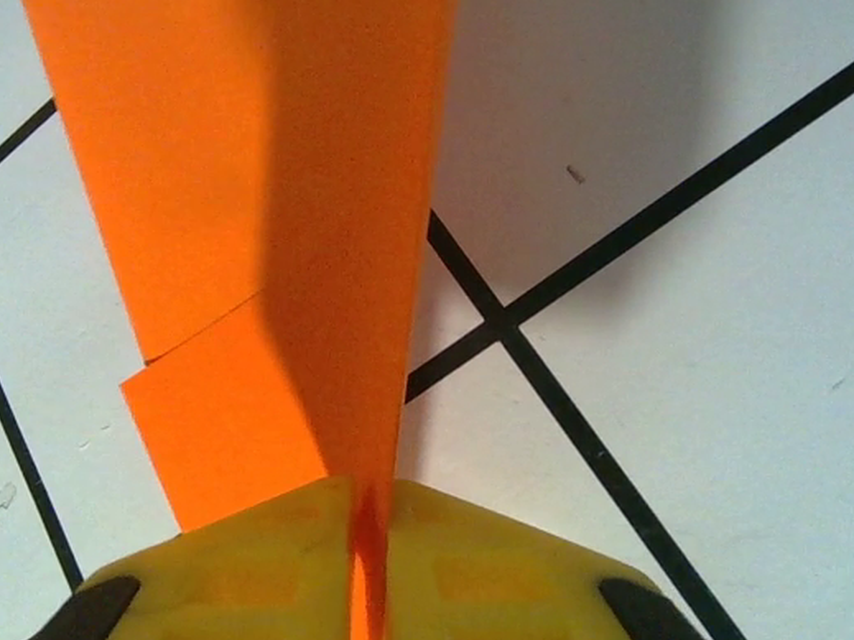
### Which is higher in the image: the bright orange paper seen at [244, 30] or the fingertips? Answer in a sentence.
In the image, the bright orange paper seen at [244, 30] appears higher than the fingertips.

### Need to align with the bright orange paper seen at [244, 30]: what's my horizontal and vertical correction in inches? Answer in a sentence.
In the wrist camera view, aligning the jaws with the bright orange paper seen at [244, 30] takes a move of 0.9 inches to the left and 2.3 inches up.

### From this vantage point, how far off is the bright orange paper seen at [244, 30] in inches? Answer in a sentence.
Seen from the camera, the bright orange paper seen at [244, 30] lies at a depth of 5.0 inches.

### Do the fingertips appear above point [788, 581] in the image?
Yes.

